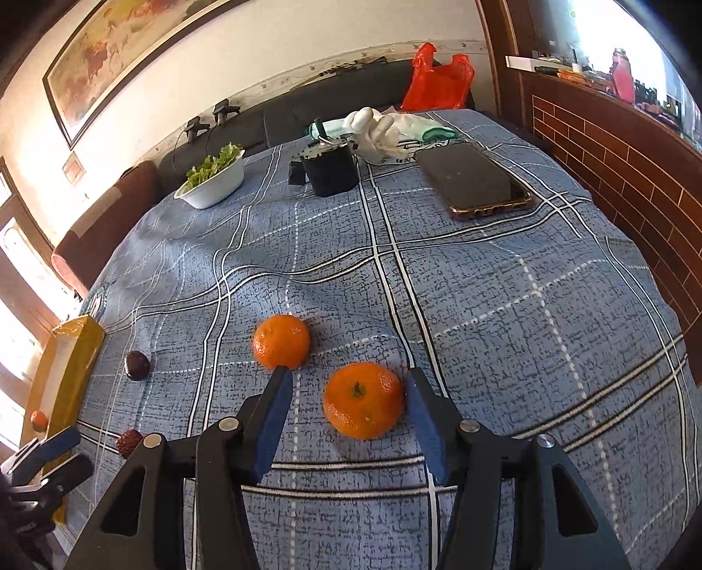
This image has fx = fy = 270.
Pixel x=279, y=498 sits 11.2 centimetres from the camera.
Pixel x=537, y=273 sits 13.8 centimetres from the camera.
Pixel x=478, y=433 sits 6.9 centimetres from the camera.
